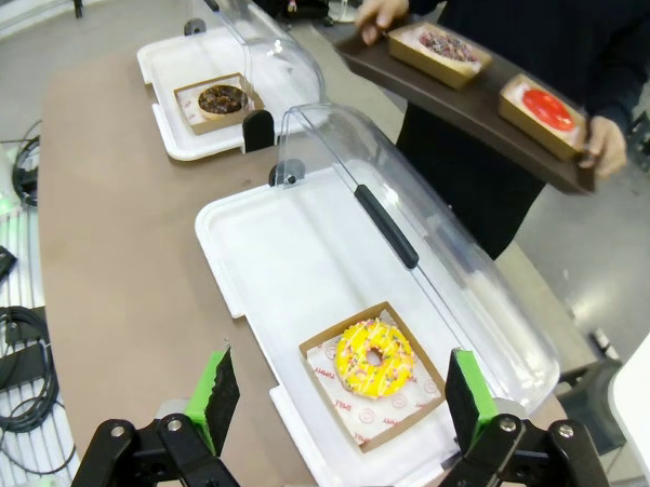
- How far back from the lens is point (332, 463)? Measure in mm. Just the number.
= 380
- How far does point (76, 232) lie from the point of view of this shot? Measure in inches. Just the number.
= 20.6
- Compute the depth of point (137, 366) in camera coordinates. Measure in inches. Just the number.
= 16.9
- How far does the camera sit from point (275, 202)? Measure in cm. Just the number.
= 57.7
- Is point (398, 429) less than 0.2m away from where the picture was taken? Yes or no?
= no
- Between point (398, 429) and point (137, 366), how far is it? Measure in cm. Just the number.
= 32.0
